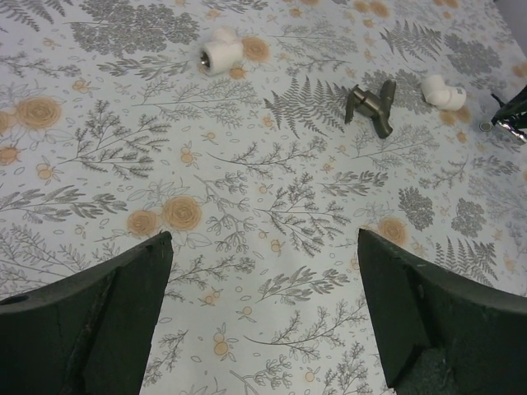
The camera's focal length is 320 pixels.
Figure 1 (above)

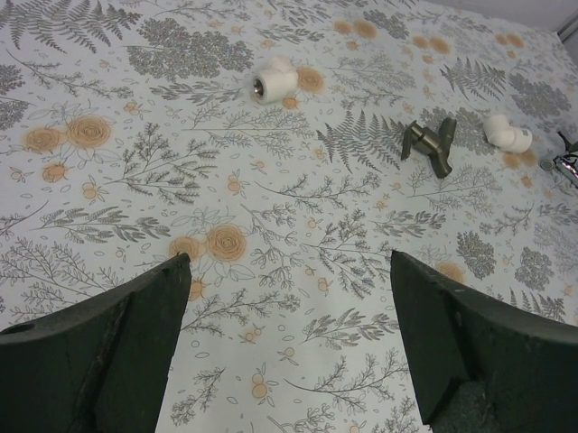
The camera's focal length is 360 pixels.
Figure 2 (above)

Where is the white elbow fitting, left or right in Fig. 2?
right
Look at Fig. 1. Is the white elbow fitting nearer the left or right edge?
right
